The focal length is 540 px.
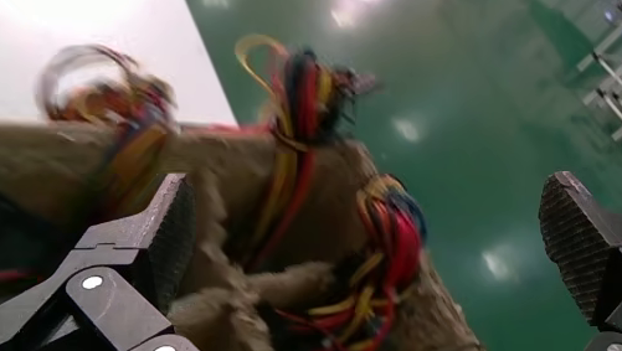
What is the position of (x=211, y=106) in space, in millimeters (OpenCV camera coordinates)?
(-131, -93, 723)

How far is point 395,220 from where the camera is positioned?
11.24 inches

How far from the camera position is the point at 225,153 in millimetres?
295

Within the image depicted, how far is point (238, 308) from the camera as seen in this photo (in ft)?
0.829

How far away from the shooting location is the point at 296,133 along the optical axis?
30.7 cm

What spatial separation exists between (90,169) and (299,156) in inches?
4.52

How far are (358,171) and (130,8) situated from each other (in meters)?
0.545

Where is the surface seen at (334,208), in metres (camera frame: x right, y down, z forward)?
(0.015, 0.021, 0.342)

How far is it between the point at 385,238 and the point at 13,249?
0.173m

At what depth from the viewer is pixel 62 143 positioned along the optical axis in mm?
244

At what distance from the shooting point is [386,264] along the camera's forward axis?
0.296 m

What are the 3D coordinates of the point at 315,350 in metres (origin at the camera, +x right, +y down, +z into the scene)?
(0.003, 0.095, 0.298)

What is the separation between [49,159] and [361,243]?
17.5cm

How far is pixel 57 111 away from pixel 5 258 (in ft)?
0.406

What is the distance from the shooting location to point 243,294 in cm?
26.0

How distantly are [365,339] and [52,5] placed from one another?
1.929 ft

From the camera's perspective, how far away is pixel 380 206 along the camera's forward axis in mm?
291

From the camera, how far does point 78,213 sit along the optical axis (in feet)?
0.867
